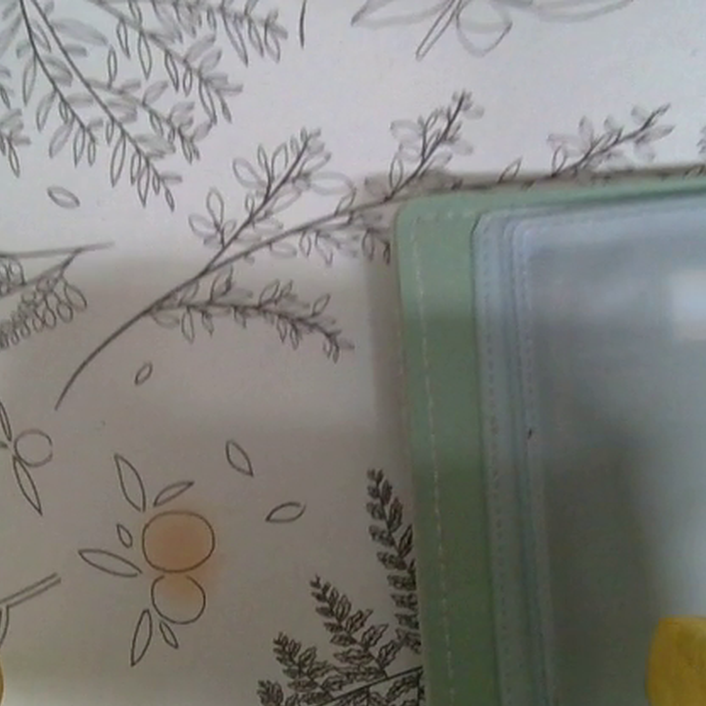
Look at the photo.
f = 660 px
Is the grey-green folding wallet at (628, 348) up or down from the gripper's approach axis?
up
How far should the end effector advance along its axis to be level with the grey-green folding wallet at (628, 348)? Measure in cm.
3.3
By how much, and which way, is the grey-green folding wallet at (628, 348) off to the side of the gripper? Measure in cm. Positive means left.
-5.1
